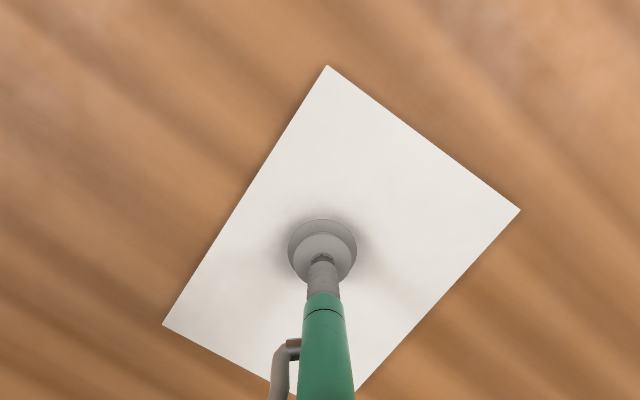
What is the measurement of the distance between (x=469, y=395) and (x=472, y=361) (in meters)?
0.036

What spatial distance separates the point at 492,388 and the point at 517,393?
23 mm

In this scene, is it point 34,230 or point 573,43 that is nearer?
point 573,43

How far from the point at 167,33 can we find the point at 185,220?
0.119m

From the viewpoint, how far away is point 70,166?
0.195 m

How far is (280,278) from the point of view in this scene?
20.9cm

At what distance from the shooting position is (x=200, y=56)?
177mm

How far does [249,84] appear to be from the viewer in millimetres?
182

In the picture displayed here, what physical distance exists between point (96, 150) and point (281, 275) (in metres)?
0.149

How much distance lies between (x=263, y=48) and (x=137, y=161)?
0.111 meters

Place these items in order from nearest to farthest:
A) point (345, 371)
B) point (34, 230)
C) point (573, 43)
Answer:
point (345, 371)
point (573, 43)
point (34, 230)

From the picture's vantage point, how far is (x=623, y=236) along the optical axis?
21.0 cm

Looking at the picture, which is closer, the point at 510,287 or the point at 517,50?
the point at 517,50

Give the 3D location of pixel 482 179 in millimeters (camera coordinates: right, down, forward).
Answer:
(111, -14, 198)

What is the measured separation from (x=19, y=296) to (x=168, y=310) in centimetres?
11.3

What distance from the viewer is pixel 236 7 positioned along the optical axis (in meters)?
0.170

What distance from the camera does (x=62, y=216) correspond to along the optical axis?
20.5 centimetres

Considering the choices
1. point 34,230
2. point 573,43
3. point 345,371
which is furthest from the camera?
point 34,230

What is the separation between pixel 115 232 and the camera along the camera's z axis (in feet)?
0.682

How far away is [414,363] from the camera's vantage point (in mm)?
240

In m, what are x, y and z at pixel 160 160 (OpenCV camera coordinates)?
(-0.107, -0.026, 0.194)

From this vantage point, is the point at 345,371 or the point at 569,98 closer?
the point at 345,371

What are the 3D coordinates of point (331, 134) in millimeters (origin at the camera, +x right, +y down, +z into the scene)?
(7, -41, 182)
